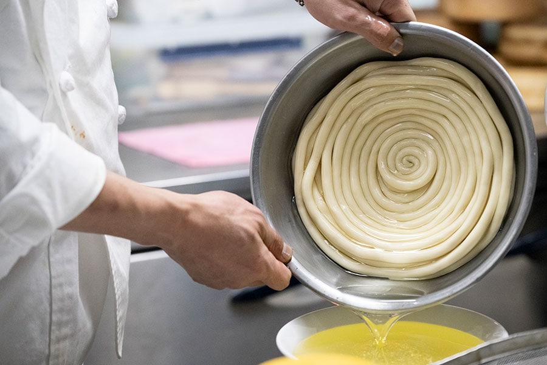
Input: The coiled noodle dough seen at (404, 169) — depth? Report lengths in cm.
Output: Close to 120.1 cm.
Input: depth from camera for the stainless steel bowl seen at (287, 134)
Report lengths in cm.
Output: I'd say 124.4 cm.
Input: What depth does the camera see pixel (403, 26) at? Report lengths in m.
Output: That's 1.149 m.
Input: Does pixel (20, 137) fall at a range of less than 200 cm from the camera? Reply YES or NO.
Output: YES
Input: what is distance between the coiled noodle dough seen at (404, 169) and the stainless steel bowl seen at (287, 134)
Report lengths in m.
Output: I'd say 0.152 m.
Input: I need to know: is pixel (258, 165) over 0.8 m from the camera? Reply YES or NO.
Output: YES
